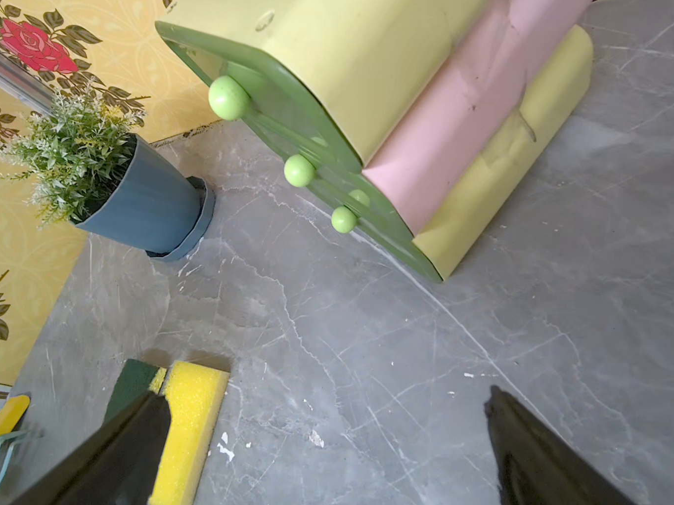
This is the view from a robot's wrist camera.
If the aim is to nudge the potted plant so it ends up nearer the round light green knob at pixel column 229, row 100, should the gripper contact the potted plant on its left or right side from the camera's perspective?
=> left
Turn the image upside down: which of the potted plant or the round light green knob would now appear lower?
=> the round light green knob
If this picture were rotated 180 degrees, would the potted plant end up to the left or right of the round light green knob?
=> right
Flicking between left and right images of a stereo camera here, which would appear to jump less: the pale sponge or the round light green knob?
=> the pale sponge
If the camera may only move in a straight line, which of the round light green knob or the potted plant is the longer trip to bump?
=> the potted plant
Going by the picture, should the pale sponge be shifted left or right to make it less off-centre?
=> right
